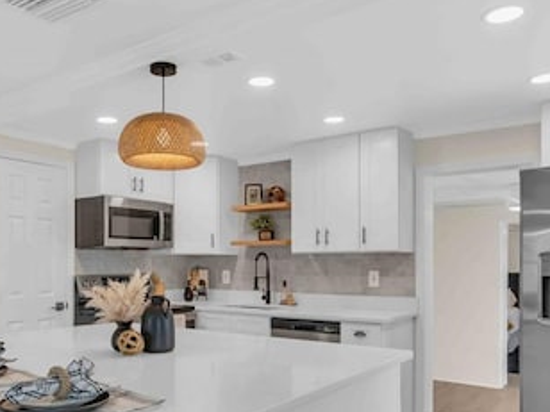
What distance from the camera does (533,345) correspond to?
10.1 ft

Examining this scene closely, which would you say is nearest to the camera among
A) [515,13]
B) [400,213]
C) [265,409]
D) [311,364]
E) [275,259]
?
[265,409]

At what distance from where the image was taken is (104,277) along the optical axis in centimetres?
480

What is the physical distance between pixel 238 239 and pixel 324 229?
1164 millimetres

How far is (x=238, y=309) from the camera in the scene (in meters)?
4.59

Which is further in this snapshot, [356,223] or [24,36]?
[356,223]

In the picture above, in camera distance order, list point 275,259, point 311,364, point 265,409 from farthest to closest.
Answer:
point 275,259 > point 311,364 > point 265,409

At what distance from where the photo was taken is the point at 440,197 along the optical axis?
223 inches

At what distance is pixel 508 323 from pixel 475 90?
12.1 ft

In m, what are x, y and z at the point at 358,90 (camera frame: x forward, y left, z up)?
(3.33, -0.47, 0.66)

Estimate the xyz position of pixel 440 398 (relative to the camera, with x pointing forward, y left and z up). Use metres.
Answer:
(5.08, -1.52, -1.79)

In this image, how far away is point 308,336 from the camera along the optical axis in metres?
4.13

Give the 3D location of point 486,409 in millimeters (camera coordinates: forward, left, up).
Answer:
(4734, -1806, -1756)

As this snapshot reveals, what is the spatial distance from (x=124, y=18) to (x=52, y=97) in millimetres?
1125

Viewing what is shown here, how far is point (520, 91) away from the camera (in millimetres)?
3358

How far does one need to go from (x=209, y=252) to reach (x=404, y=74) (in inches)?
106

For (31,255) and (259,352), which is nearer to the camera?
(259,352)

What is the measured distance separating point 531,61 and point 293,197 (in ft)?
7.22

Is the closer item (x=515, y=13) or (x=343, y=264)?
(x=515, y=13)

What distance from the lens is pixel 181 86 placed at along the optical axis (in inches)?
126

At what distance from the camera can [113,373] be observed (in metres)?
1.81

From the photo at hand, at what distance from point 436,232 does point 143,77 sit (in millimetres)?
4061

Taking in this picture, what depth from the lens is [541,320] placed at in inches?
121
